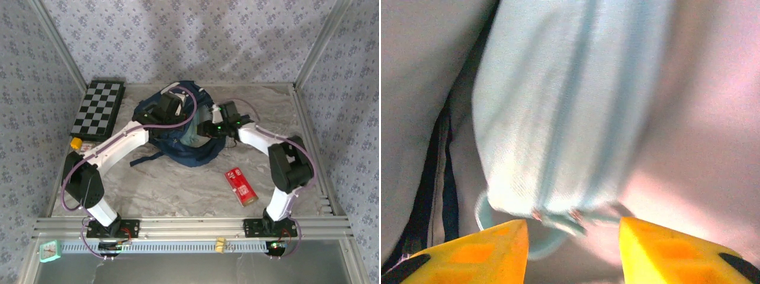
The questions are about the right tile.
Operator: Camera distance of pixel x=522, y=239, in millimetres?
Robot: Around 87 mm
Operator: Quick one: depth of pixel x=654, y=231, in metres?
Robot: Around 0.077 m
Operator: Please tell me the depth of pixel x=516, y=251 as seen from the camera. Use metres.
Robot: Around 0.078 m
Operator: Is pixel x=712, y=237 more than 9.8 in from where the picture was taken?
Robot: No
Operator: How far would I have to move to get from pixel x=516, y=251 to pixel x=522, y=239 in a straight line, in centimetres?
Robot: Around 0.8 cm
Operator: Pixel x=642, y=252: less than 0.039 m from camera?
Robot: No
